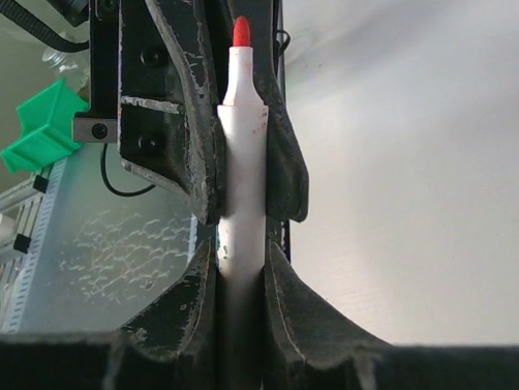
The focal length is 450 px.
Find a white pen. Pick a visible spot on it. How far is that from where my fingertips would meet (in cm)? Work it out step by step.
Where the fingertips would meet: at (241, 248), depth ≈ 14.9 cm
White pen: at (241, 109), depth ≈ 10.8 cm
Forward = object depth - fingertip depth = 10.8 - 14.9 = -4.1 cm
Right of the fingertips ≈ 0.0 cm
Down from the fingertips ≈ -3.8 cm
Total distance = √(forward² + right² + down²) = √((-4.1)² + 0.0² + (-3.8)²) = 5.6 cm
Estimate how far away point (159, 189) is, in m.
0.618
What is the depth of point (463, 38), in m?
0.440
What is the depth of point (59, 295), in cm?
64.6
